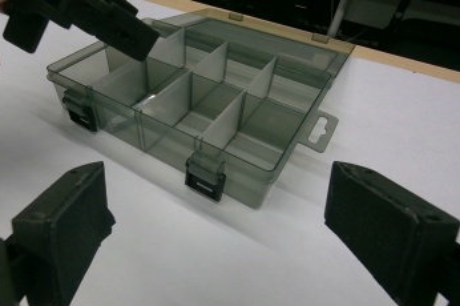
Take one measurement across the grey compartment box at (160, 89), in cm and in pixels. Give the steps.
Actual span ≈ 22.1 cm
Edge pixels: (56, 62), (331, 135)
Span in the image = √((331 − 56)² + (135 − 62)²) = 285 px
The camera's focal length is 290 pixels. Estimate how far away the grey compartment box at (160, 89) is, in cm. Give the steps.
Depth = focal length × actual span ÷ span in the image = 290 × 22.1 ÷ 285 = 22.5 cm
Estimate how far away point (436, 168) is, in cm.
22.4
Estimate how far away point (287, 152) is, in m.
0.18
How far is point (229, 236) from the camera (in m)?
0.18
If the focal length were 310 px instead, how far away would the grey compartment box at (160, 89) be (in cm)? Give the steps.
Depth = focal length × actual span ÷ span in the image = 310 × 22.1 ÷ 285 = 24.0 cm
